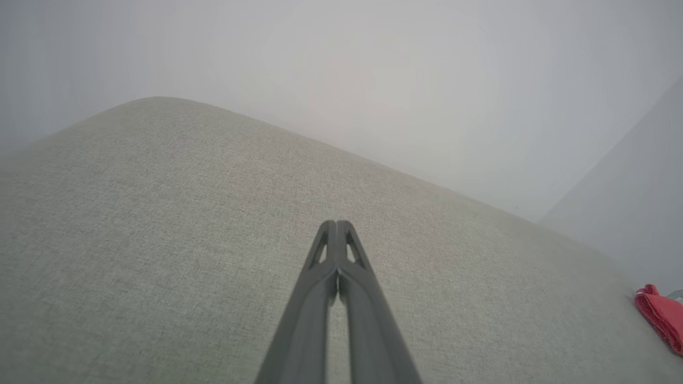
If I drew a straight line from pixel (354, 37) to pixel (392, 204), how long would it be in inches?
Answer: 14.5 inches
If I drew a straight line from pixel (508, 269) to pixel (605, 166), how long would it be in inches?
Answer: 27.6 inches
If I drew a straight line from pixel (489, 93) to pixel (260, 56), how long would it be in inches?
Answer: 19.9 inches
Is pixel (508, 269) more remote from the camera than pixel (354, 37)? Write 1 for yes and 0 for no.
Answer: 0
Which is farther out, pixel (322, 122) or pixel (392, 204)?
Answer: pixel (322, 122)
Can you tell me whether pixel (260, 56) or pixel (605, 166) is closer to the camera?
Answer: pixel (260, 56)
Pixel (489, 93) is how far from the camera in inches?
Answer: 22.9 inches
